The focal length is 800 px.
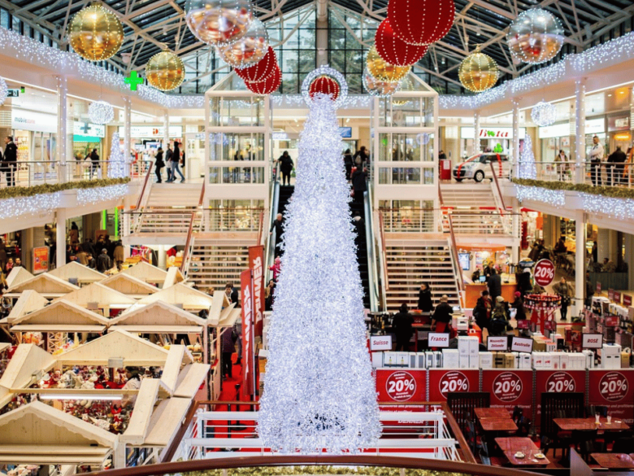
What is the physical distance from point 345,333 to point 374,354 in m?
4.40

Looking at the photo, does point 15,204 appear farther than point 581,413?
Yes

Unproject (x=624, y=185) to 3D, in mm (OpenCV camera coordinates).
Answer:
(6605, -1134, 17282)

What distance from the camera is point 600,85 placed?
737 inches

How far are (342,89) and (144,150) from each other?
1763 centimetres

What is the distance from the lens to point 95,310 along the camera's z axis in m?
12.8

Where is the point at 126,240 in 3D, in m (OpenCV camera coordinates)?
(-5.19, 0.07, 21.82)

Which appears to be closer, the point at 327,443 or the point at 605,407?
the point at 327,443

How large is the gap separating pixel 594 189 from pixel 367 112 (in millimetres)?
15129

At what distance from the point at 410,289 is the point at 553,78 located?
6.60 metres

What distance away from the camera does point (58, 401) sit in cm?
889

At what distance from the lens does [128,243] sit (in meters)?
21.9

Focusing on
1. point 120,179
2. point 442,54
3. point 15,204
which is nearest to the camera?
point 15,204

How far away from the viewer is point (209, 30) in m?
8.10

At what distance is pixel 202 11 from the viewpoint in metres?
7.97

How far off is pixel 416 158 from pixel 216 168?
575cm

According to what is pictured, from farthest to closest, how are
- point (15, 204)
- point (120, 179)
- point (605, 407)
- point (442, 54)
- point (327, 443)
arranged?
point (442, 54)
point (120, 179)
point (15, 204)
point (605, 407)
point (327, 443)

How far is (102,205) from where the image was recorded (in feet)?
75.7

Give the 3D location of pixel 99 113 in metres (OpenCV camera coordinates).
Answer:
(-5.71, -3.26, 21.02)

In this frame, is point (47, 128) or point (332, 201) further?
point (47, 128)

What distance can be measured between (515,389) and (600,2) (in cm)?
1292

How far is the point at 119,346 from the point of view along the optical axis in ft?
30.1

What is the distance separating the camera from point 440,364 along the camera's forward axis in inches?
452
